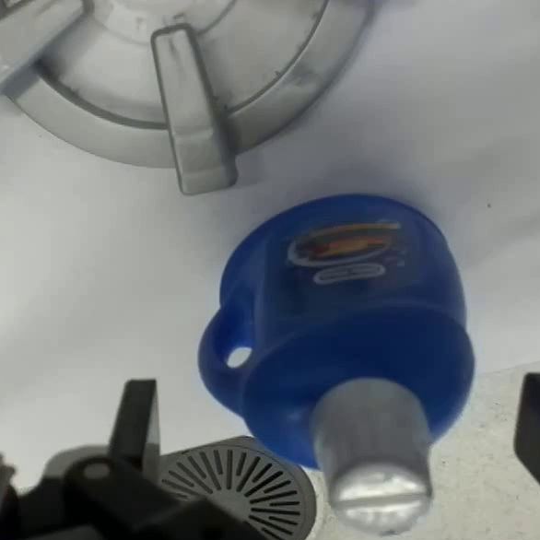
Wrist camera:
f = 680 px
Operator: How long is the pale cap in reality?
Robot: roughly 3.1 cm
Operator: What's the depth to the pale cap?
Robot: roughly 12.2 cm
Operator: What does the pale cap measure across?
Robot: roughly 2.2 cm
